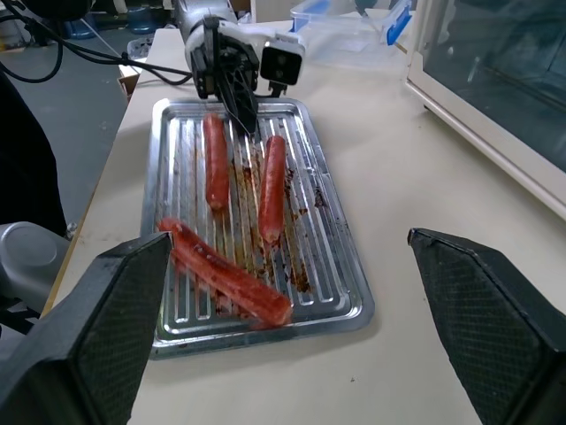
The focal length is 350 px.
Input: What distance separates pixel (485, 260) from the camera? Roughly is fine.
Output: 7 centimeters.
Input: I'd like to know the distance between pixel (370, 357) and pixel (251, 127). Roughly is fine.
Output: Approximately 22 centimeters.
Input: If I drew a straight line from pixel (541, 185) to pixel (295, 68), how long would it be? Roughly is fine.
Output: 24 centimeters or so.
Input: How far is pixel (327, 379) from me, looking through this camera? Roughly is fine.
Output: It's roughly 19 centimeters from the lens.
